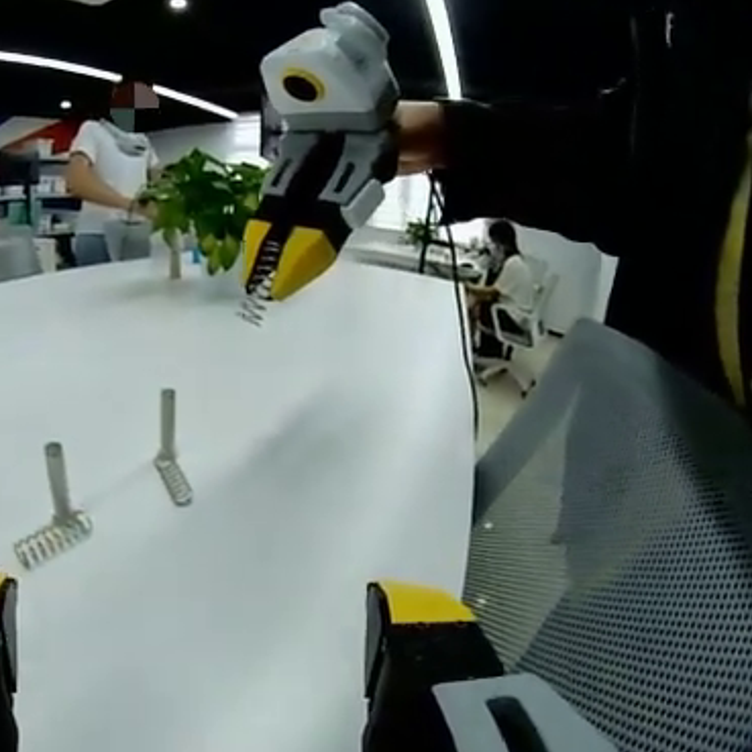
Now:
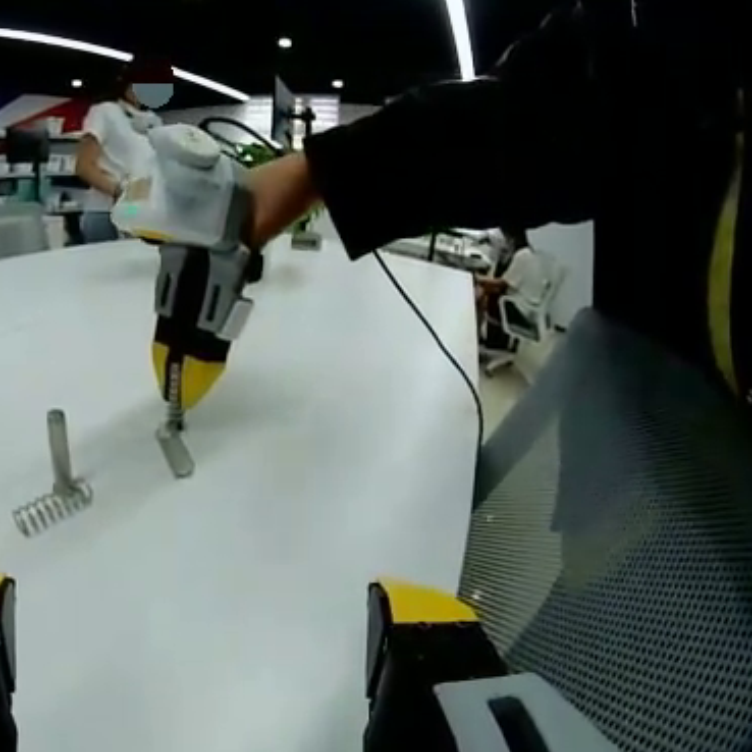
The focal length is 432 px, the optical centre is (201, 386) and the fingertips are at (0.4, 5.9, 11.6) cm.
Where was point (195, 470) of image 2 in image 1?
[194, 498]
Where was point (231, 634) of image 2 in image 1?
[232, 658]
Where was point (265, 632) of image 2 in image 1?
[265, 653]
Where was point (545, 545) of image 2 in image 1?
[548, 556]
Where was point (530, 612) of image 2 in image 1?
[534, 626]
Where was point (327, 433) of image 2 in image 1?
[323, 451]
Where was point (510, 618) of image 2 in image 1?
[514, 633]
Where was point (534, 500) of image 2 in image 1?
[537, 509]
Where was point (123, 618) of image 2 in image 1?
[126, 647]
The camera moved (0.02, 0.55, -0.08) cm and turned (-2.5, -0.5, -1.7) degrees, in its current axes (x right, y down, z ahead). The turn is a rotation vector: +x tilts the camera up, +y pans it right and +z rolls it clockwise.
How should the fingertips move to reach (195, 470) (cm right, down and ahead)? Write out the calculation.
Same point in image 1: (194, 498)
Lens distortion: small
Corrected for the turn = (194, 498) rotated by (2.5, 0.5, 1.7) degrees = (195, 478)
Disparity in y = 478 - 470 = 8 px, too small to triangulate
Estimated depth ≈ 30.3 cm
Right of the camera = (x - centre x) · depth / focal length = (195 - 201) · 30.3 / 432 = -0.4 cm
Down from the camera = (y - centre y) · depth / focal length = (470 - 386) · 30.3 / 432 = 5.9 cm
Offset = (right, down, depth) - fingertips = (-0.4, 5.9, 30.3) - (0.4, 5.9, 11.6) = (-0.8, 0.0, 18.7) cm
If I closed now, would that point be between the fingertips? no
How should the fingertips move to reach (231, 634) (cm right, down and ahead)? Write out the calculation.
Same point in image 1: (232, 658)
Lens distortion: too large to triangulate
Estimated depth ≈ 18.3 cm
Right of the camera ≈ 1.5 cm
Down from the camera ≈ 11.9 cm
Offset = (right, down, depth) - fingertips = (1.5, 11.9, 18.3) - (0.4, 5.9, 11.6) = (1.1, 6.0, 6.7) cm
If I closed now, would that point be between the fingertips? no
